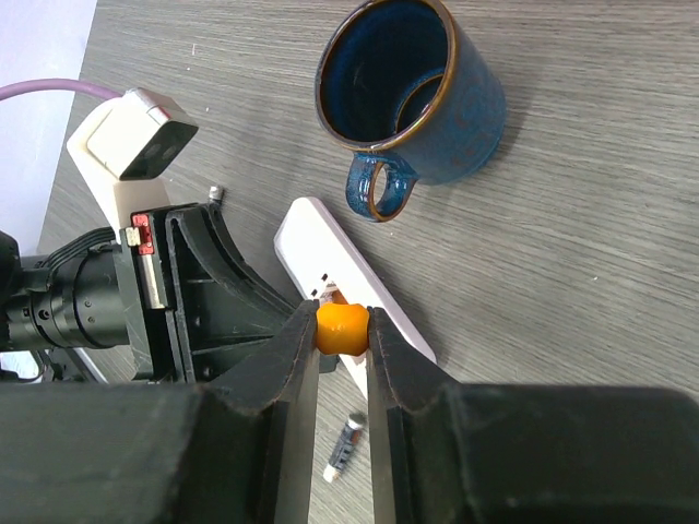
**Question:** distance from the point at (544, 214) to the point at (556, 240) (cm)?
**Answer:** About 1.4 cm

**Question:** How far off is the point at (276, 201) from whoever took this picture (cm)?
**Answer:** About 30.5 cm

**Question:** Give me the depth of the point at (197, 42). Answer in cm.
**Answer:** About 38.0 cm

**Question:** Depth difference? the point at (258, 129) vs. the point at (556, 240). Answer in cm.
**Answer:** About 12.7 cm

**Question:** Find out if the point at (544, 214) is farther than 31 cm from the camera
Reply YES or NO.
**Answer:** NO

**Question:** Given the point at (318, 449) and the point at (405, 360), return the one closer to the camera.
**Answer:** The point at (405, 360)

